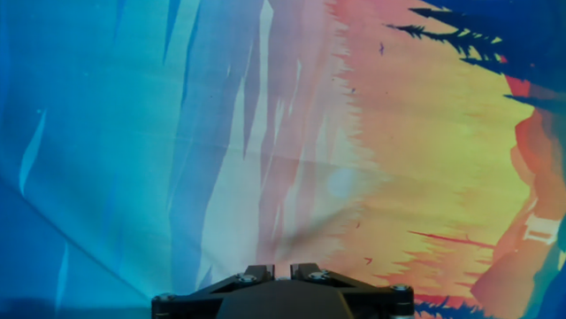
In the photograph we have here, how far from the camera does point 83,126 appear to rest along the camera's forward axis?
0.262m

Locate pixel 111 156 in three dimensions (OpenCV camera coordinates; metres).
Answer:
(-0.115, -0.006, 0.266)

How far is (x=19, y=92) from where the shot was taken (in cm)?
25.6

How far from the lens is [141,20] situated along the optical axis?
10.09 inches

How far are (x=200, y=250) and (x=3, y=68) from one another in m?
0.172

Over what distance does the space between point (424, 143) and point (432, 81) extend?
0.044 metres

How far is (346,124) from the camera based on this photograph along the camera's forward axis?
28.0 cm

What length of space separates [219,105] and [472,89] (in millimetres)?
179

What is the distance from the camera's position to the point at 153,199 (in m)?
0.272

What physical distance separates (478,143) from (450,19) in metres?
0.090

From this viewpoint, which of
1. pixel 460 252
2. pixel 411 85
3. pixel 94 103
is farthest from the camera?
pixel 460 252

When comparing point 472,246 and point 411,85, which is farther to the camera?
point 472,246

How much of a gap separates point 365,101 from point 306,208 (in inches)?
3.39

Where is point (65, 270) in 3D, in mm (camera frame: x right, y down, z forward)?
(-152, 72, 276)

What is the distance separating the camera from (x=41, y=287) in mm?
276

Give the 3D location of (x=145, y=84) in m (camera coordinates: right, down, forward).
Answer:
(-0.091, -0.052, 0.261)

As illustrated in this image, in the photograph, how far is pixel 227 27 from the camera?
0.261 meters

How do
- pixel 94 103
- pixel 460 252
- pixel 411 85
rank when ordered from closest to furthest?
pixel 94 103
pixel 411 85
pixel 460 252

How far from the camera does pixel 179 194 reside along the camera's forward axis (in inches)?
10.76

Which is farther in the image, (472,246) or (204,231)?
(472,246)

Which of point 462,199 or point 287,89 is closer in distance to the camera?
point 287,89

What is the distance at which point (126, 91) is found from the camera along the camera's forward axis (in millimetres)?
261

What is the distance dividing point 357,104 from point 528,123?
0.427 ft
